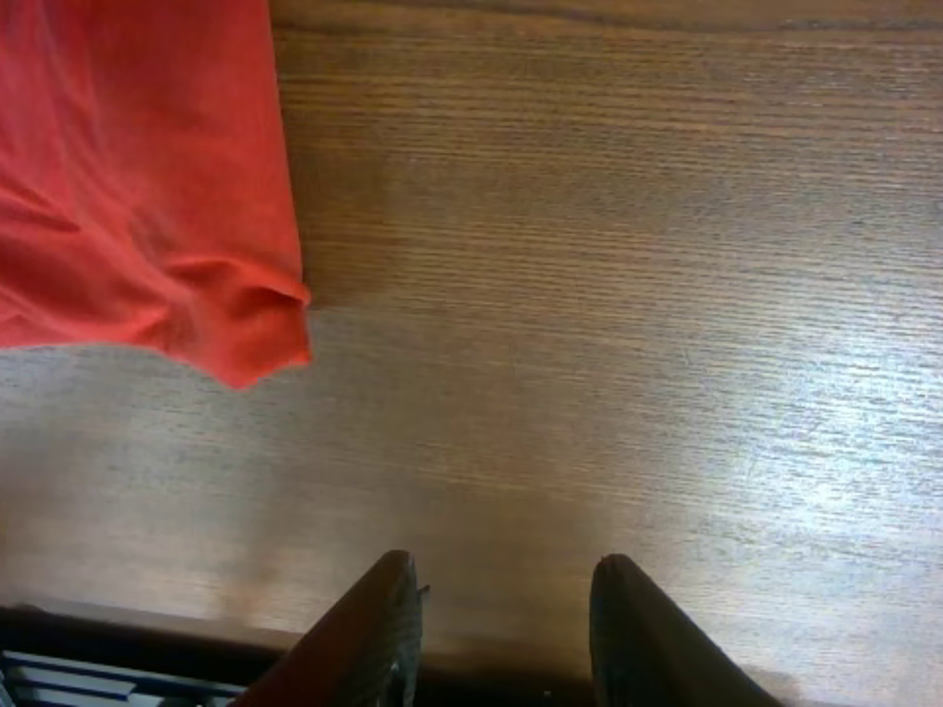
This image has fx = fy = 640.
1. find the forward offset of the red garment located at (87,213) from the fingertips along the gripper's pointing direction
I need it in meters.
Approximately 0.158 m.
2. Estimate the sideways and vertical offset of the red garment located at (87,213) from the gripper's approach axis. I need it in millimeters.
Move the gripper 153 mm to the left and 22 mm up.
